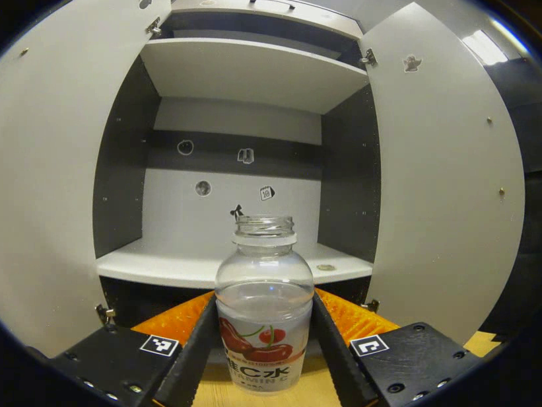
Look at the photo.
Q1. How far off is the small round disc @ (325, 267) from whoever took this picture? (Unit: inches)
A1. 13.7 in

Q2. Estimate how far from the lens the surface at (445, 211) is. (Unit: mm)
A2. 202 mm

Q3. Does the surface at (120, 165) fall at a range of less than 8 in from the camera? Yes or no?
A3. no

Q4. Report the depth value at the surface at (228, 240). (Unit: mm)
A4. 539 mm

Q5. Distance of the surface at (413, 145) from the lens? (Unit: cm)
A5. 25.7 cm

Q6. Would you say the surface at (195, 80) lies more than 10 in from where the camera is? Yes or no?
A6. yes

